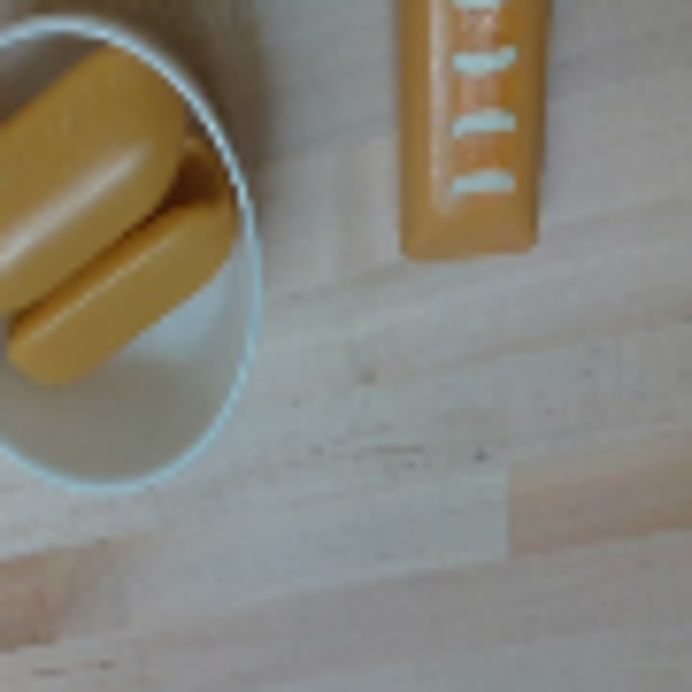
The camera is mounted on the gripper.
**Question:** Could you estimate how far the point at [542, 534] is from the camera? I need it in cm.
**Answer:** 40.1

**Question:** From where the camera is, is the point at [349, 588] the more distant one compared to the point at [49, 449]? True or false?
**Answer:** true

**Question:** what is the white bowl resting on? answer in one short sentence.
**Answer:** the white bowl is on a wooden surface.

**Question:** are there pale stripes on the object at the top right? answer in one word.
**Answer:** yes

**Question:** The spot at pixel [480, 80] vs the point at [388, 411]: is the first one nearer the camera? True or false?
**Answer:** true

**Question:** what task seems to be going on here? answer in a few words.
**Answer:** putting items into a bowl

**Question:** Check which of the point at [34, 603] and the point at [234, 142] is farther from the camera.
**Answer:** point at [34, 603]

